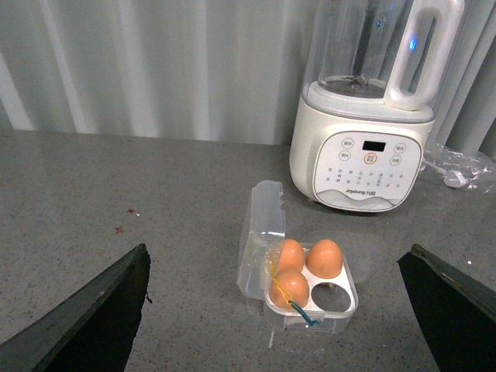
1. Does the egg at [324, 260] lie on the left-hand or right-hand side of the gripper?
Right, that's it.
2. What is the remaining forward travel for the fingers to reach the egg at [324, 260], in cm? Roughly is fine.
Still 19 centimetres.
